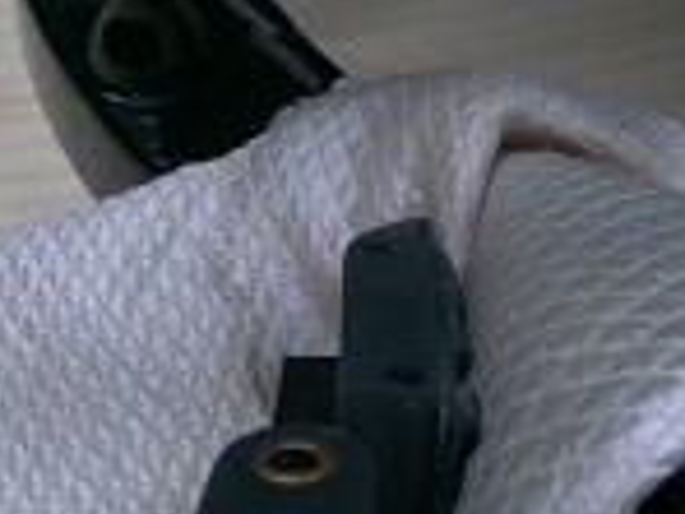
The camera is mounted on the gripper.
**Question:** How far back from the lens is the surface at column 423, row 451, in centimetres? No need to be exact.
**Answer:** Around 8 centimetres.

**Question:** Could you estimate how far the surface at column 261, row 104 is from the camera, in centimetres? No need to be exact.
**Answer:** Around 15 centimetres.

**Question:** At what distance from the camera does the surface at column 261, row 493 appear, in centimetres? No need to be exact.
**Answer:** Around 7 centimetres.

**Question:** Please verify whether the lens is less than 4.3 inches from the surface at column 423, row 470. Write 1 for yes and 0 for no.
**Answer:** 1

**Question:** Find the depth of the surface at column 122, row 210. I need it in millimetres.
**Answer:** Around 131 millimetres.

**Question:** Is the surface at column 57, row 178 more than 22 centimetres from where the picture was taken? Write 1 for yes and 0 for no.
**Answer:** 0

